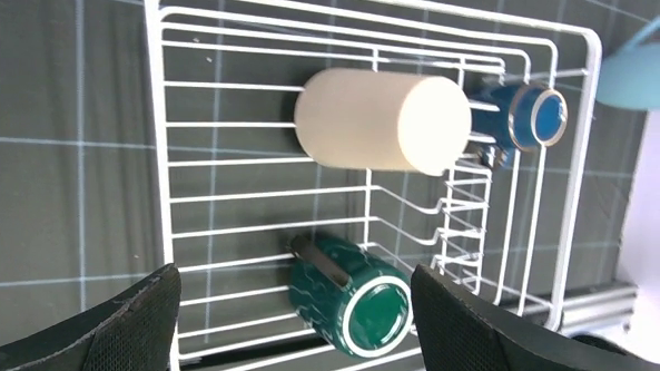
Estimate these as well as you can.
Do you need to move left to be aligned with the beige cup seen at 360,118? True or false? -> false
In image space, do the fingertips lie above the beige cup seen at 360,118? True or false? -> false
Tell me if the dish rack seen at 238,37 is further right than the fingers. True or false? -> false
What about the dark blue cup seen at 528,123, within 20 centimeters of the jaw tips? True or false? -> false
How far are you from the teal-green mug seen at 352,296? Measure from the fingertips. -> about 19.5 centimeters
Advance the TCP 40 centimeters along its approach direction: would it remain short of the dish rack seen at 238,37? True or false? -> false
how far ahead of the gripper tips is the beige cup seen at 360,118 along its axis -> about 16.4 centimeters
